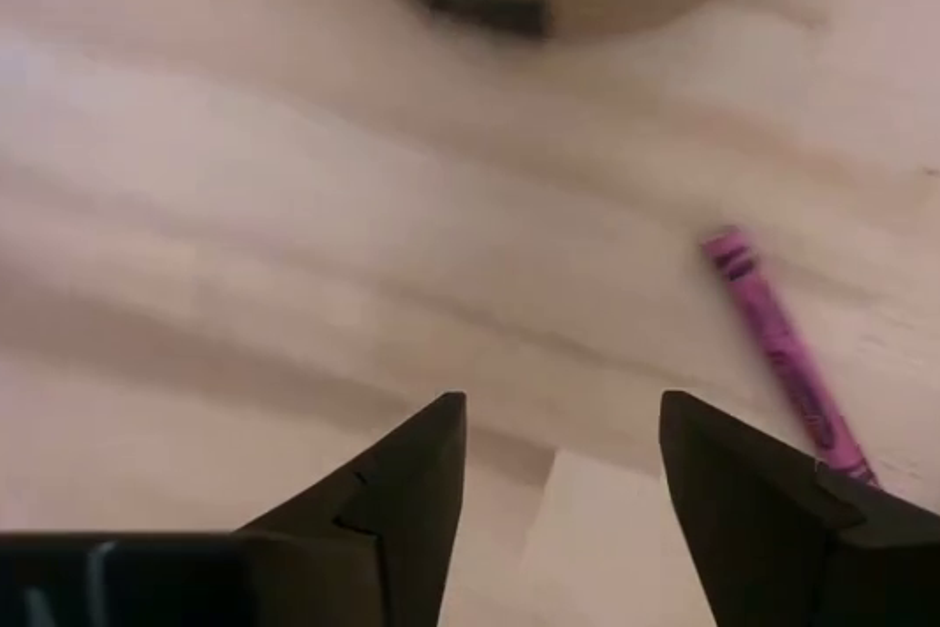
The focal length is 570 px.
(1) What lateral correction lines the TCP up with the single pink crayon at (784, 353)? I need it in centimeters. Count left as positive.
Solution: -5.7
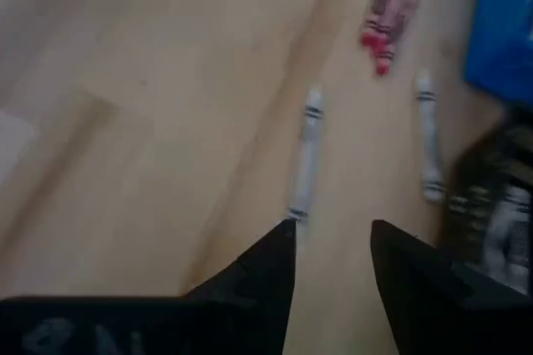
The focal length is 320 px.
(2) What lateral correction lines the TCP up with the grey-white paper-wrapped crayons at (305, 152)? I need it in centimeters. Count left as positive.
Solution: +1.1
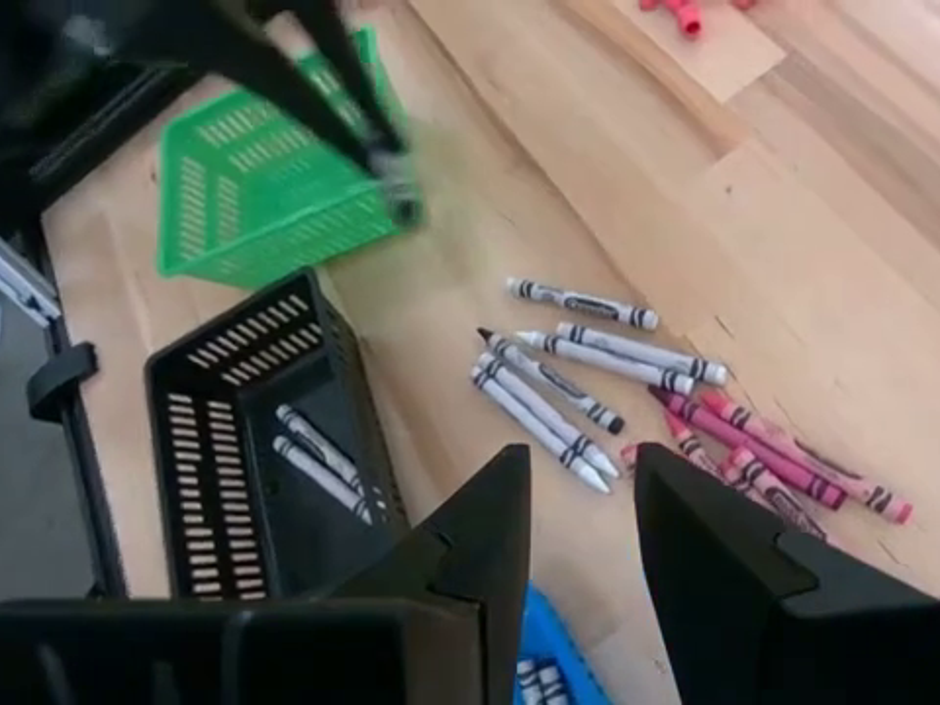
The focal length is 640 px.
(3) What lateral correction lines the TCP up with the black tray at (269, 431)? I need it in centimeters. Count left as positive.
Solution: +15.8
